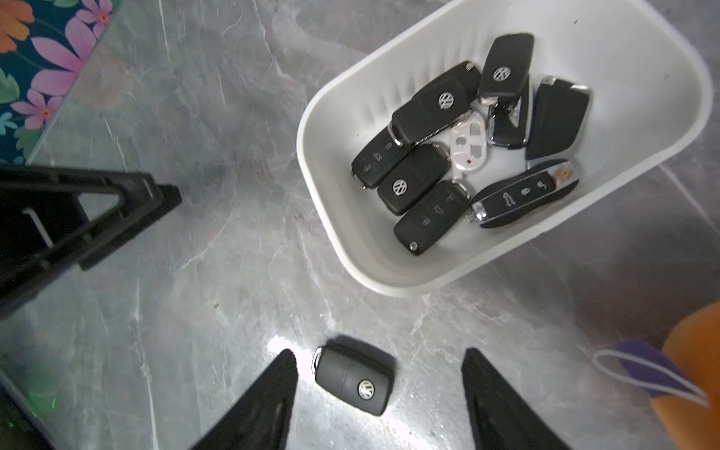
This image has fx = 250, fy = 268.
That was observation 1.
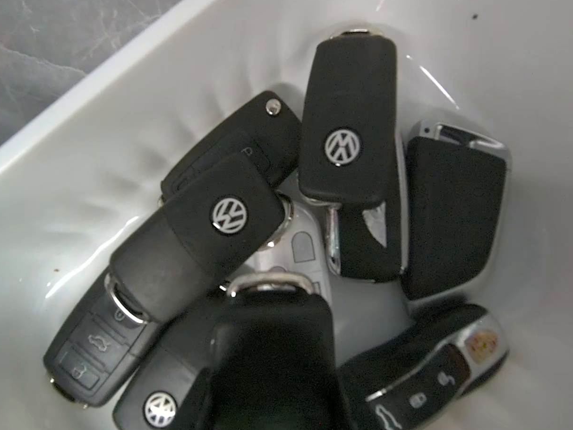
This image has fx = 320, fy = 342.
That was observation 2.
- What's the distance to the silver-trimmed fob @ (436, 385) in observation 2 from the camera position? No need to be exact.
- About 0.12 m
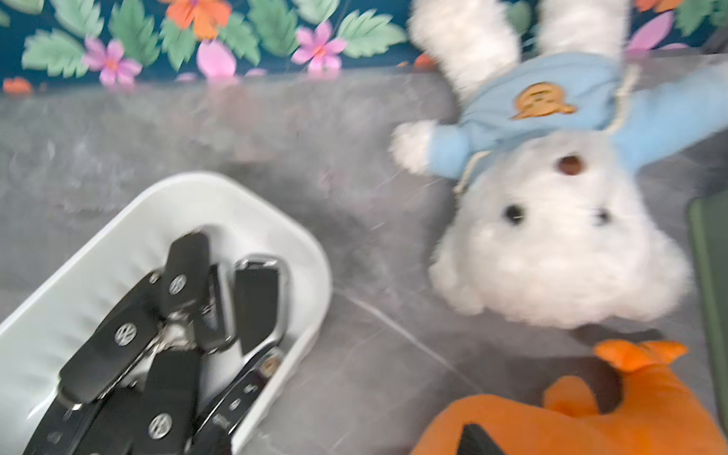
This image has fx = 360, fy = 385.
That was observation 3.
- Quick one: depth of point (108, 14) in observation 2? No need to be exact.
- About 0.15 m
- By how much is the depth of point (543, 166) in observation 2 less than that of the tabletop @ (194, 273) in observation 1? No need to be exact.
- 0.14 m
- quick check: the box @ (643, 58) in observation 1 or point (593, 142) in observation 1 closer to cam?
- The box @ (643, 58) in observation 1
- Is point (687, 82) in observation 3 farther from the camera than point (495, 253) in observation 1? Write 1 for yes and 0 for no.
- 1
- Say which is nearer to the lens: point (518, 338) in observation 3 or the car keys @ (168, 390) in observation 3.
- The car keys @ (168, 390) in observation 3
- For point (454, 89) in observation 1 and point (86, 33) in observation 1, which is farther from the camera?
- Point (86, 33) in observation 1
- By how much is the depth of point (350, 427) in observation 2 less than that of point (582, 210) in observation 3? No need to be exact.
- 0.15 m
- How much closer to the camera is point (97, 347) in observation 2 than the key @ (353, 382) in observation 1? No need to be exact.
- 0.08 m
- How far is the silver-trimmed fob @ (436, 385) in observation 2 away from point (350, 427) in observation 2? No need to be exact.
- About 0.06 m
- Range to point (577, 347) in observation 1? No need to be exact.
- About 0.19 m
